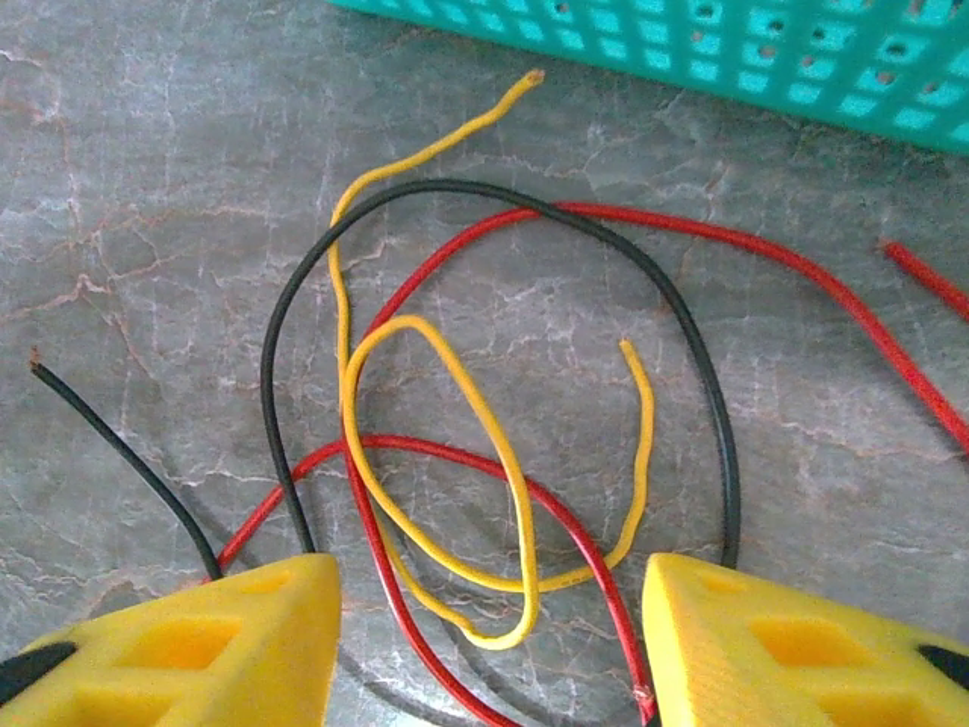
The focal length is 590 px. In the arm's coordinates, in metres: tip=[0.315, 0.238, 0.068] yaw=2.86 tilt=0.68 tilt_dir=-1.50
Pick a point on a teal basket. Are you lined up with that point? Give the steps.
Teal basket: pixel (875, 67)
Going straight down, the gripper lands at: (540, 548)
Error right in the image ≈ 0.067 m
Error up in the image ≈ 0.086 m
Image right, in the arm's axes = (cos(yaw), sin(yaw)) = (cos(2.86), sin(2.86)) = (-0.961, 0.278)
Image up, in the arm's axes = (-sin(yaw), cos(yaw)) = (-0.278, -0.961)
Move = error right × image right + error up × image up = 0.067 × (-0.961, 0.278) + 0.086 × (-0.278, -0.961) = (-0.088, -0.064) m
Target = tip + move = (0.315, 0.238) + (-0.088, -0.064) = (0.227, 0.174) m
Distance to move = √((-0.088)² + (-0.064)²) = 0.109 m
Lined up (within 0.02 m)? 0.109 ≥ 0.02, so no
